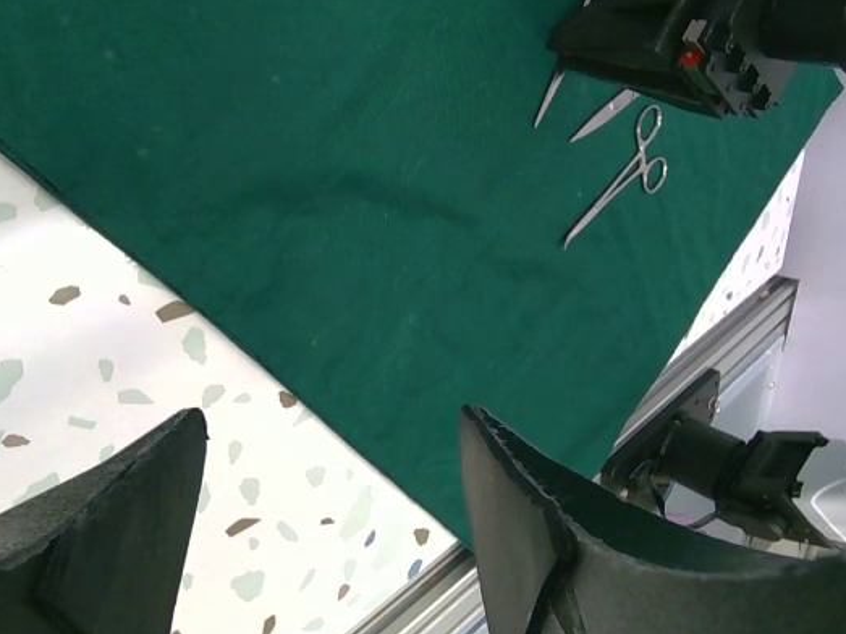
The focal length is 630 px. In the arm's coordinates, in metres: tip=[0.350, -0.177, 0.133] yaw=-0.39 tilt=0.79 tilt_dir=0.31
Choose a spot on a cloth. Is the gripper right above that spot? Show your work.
Cloth: pixel (287, 109)
Going straight down, the gripper lands at: (146, 283)
Gap right in the image ≈ 0.061 m
Gap up in the image ≈ 0.061 m
Image right, in the arm's axes = (cos(yaw), sin(yaw)) = (cos(-0.39), sin(-0.39)) = (0.925, -0.380)
Image up, in the arm's axes = (-sin(yaw), cos(yaw)) = (0.380, 0.925)
Move = gap right · image right + gap up · image up = 0.061 · (0.925, -0.380) + 0.061 · (0.380, 0.925) = (0.080, 0.033) m
New position = tip + move = (0.350, -0.177) + (0.080, 0.033) = (0.430, -0.144) m
Length of the move = √(0.080² + 0.033²) = 0.087 m
Lined up (within 0.02 m)? 0.087 ≥ 0.02, so no
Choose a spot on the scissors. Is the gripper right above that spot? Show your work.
Scissors: pixel (651, 170)
Going straight down, the gripper lands at: (146, 283)
Gap right in the image ≈ 0.363 m
Gap up in the image ≈ 0.012 m
Image right, in the arm's axes = (cos(yaw), sin(yaw)) = (cos(-0.39), sin(-0.39)) = (0.925, -0.380)
Image up, in the arm's axes = (-sin(yaw), cos(yaw)) = (0.380, 0.925)
Move = gap right · image right + gap up · image up = 0.363 · (0.925, -0.380) + 0.012 · (0.380, 0.925) = (0.340, -0.127) m
New position = tip + move = (0.350, -0.177) + (0.340, -0.127) = (0.690, -0.304) m
Length of the move = √(0.340² + (-0.127)²) = 0.363 m
Lined up (within 0.02 m)? 0.363 ≥ 0.02, so no
